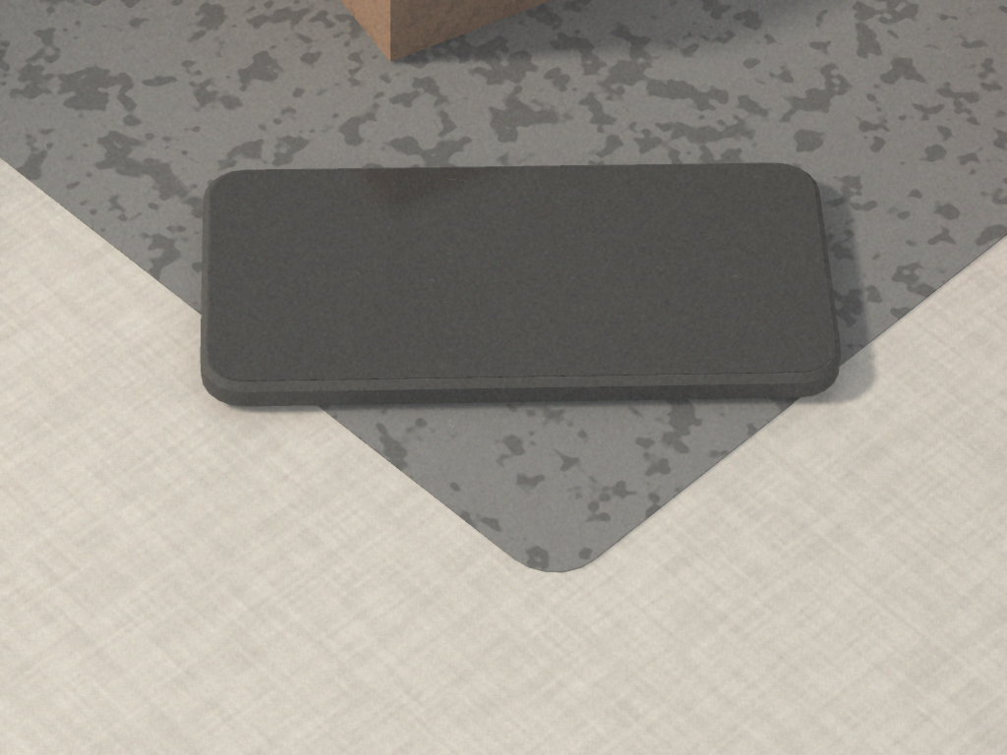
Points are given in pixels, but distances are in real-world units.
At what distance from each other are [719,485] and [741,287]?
5.5 cm

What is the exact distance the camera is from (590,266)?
2.906 ft

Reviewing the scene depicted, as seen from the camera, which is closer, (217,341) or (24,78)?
(217,341)

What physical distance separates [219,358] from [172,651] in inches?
3.12

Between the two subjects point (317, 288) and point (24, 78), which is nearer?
point (317, 288)

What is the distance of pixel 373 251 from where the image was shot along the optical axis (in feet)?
2.91

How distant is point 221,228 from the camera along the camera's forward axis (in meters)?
0.89

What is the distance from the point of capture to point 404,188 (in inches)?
35.50

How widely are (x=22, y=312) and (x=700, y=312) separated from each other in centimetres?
16.0

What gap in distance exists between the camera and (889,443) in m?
0.86

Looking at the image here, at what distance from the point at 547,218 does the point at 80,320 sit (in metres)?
0.11

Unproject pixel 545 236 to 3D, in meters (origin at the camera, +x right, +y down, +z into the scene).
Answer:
(0.010, -0.034, 0.892)

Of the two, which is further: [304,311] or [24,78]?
[24,78]

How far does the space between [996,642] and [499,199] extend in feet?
0.55

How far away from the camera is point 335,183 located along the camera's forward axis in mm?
902

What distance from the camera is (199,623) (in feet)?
2.70

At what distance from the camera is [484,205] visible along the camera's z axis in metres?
0.90

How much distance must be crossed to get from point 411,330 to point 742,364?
0.254ft

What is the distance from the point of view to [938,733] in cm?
80.8

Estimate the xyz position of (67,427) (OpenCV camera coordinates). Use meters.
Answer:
(-0.100, 0.011, 0.860)

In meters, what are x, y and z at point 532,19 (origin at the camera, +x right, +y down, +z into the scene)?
(0.007, -0.091, 0.954)
